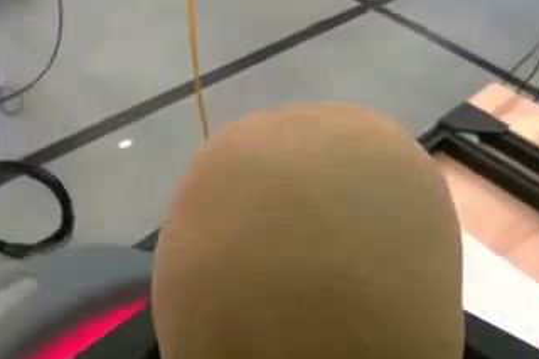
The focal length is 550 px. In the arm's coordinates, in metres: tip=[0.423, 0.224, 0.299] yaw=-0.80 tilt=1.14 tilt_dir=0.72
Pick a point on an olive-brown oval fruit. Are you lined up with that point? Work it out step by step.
Olive-brown oval fruit: at (310, 302)
Going straight down, the gripper lands at: (294, 309)
Error right in the picture ~ -0.005 m, after correcting for the viewing angle (in raw pixels, the point is right of the landing spot)
Error up in the picture ~ -0.022 m
Picture right, in the arm's axes = (cos(yaw), sin(yaw)) = (cos(-0.80), sin(-0.80)) = (0.697, -0.717)
Picture up, in the arm's axes = (-sin(yaw), cos(yaw)) = (0.717, 0.697)
Move = error right * picture right + error up * picture up = -0.005 * (0.697, -0.717) + (-0.022) * (0.717, 0.697) = (-0.019, -0.012) m
Target = tip + move = (0.423, 0.224) + (-0.019, -0.012) = (0.404, 0.212) m
Distance to move = sqrt((-0.019)**2 + (-0.012)**2) = 0.022 m
Lined up (within 0.02 m)? 0.022 >= 0.02, so no
